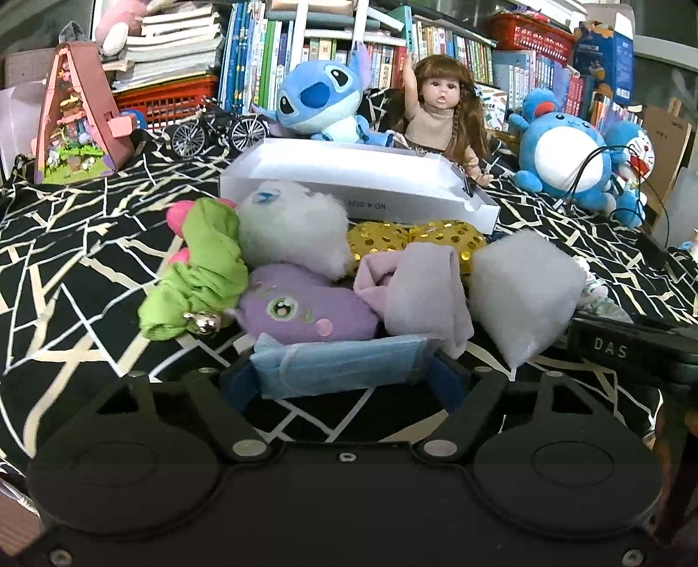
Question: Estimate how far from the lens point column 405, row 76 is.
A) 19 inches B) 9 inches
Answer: A

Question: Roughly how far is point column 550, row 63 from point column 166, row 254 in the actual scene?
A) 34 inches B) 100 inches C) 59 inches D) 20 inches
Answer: A

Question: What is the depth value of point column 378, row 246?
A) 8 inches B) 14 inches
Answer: A

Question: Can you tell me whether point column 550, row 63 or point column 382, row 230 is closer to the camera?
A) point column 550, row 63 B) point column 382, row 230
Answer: B

